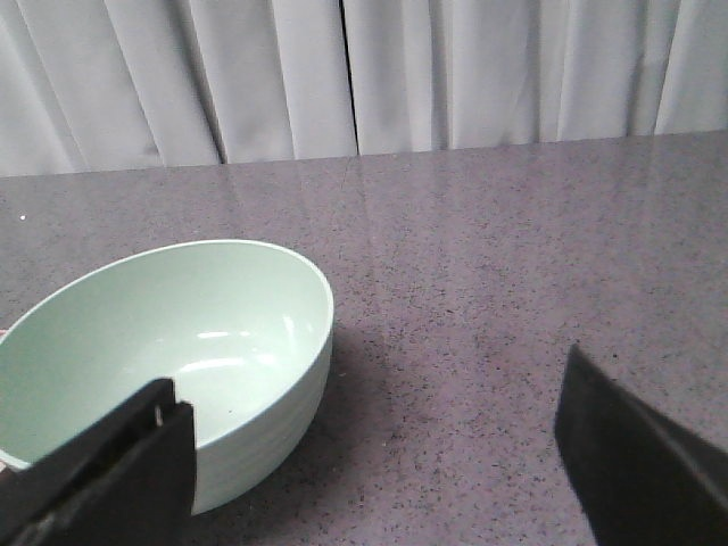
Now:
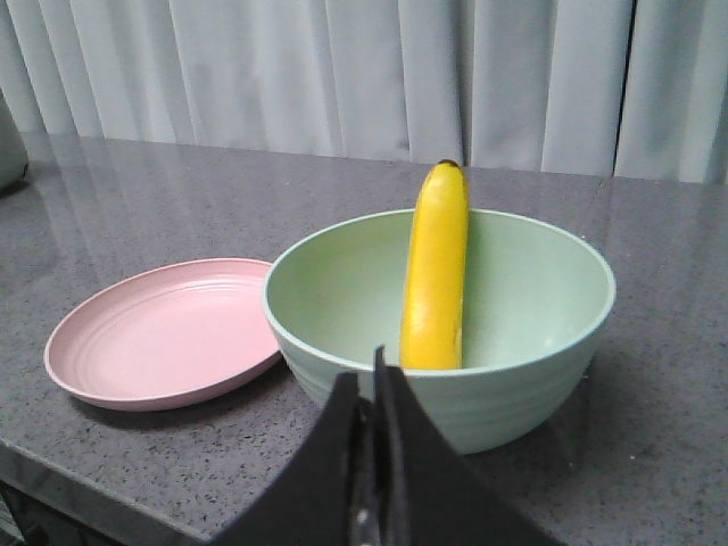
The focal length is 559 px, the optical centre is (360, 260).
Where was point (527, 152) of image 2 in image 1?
[278, 142]
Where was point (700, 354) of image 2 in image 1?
[433, 325]
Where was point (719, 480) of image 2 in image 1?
[451, 444]
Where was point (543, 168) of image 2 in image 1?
[296, 156]
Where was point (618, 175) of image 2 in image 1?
[362, 154]
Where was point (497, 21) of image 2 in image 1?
[216, 16]
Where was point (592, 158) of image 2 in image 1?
[337, 140]
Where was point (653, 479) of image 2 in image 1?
[401, 460]
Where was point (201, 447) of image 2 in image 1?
out of view
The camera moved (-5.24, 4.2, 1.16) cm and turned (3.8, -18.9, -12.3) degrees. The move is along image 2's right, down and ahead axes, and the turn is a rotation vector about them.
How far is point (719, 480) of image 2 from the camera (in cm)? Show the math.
In image 1: (451, 444)
Lens distortion: small
Without the rotation = (451, 444) rotated by (-3.8, 18.9, 12.3) degrees = (609, 547)
Parallax in x = 609 − 719 = -110 px
Pixels from centre = 609 − 360 = 249 px
Depth = (focal length × move right − pixels from centre × move ahead) ÷ parallax = (559 × (-5.24) − 249 × 1.16) ÷ (-110) = (-2929.16 − 288.84) ÷ (-110) = -3218 ÷ (-110) = 29.3 cm
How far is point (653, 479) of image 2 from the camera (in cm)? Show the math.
In image 1: (401, 460)
Lens distortion: small
Without the rotation = (401, 460) rotated by (-3.8, 18.9, 12.3) degrees = (546, 545)
Parallax in x = 546 − 653 = -107 px
Pixels from centre = 546 − 360 = 186 px
Depth = (focal length × move right − pixels from centre × move ahead) ÷ parallax = (559 × (-5.24) − 186 × 1.16) ÷ (-107) = (-2929.16 − 215.76) ÷ (-107) = -3144.92 ÷ (-107) = 29.4 cm
